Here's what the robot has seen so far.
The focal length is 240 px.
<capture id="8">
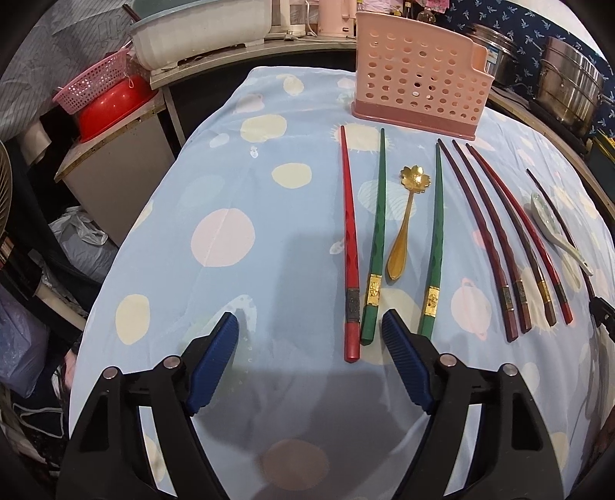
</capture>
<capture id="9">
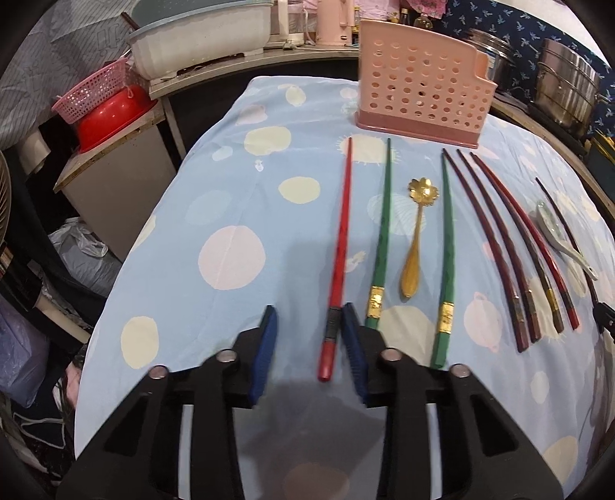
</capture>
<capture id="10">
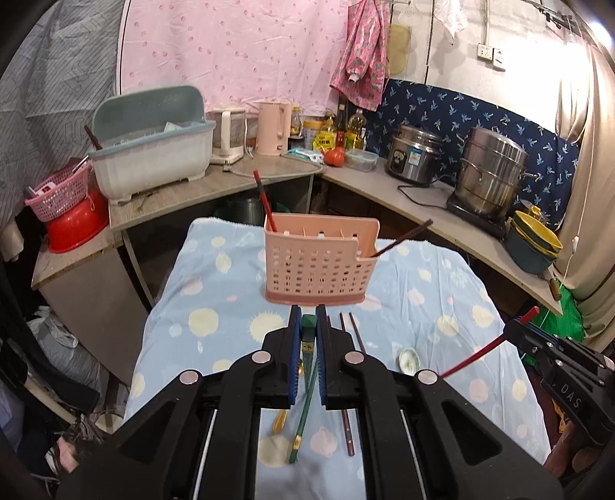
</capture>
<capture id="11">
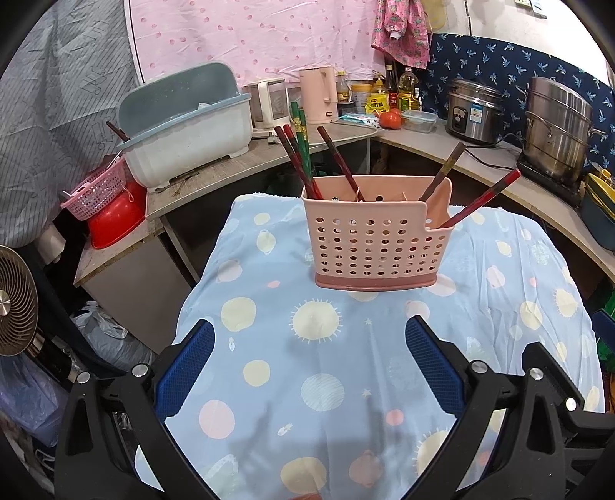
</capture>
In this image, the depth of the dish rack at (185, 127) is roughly 0.494 m.
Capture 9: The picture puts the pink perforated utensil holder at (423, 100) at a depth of 0.219 m.
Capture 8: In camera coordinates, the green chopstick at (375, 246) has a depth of 0.149 m.
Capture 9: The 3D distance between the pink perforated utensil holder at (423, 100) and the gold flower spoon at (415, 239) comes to 0.192 m.
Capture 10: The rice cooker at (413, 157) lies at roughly 0.921 m from the camera.
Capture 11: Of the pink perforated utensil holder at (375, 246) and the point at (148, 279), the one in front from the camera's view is the pink perforated utensil holder at (375, 246).
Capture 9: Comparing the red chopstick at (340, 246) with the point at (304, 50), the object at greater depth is the point at (304, 50).
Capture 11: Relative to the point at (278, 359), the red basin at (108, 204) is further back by 0.265 m.
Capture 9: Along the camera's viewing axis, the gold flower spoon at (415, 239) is 0.160 m out.
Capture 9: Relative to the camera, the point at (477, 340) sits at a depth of 0.110 m.
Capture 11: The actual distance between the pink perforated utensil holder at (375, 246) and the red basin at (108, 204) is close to 0.759 m.
